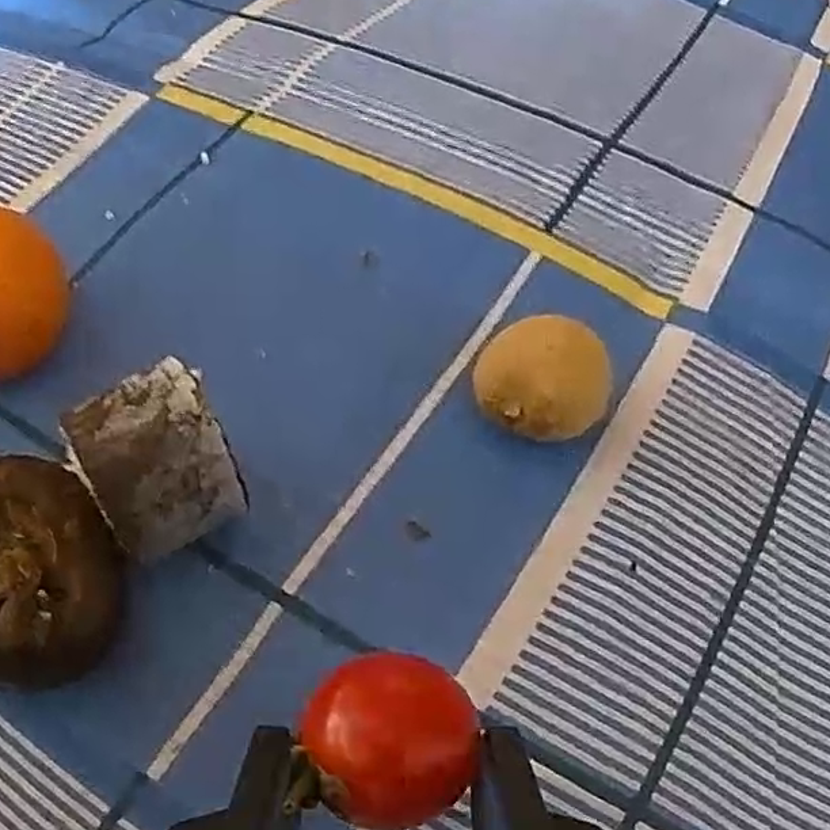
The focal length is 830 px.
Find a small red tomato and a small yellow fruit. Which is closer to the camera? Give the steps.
Small red tomato: pixel (389, 728), depth ≈ 10.8 cm
Small yellow fruit: pixel (540, 380), depth ≈ 16.0 cm
Depths: 10.8 < 16.0
Closer to the camera: small red tomato
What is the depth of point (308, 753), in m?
0.112
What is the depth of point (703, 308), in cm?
18.9
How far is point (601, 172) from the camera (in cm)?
20.8
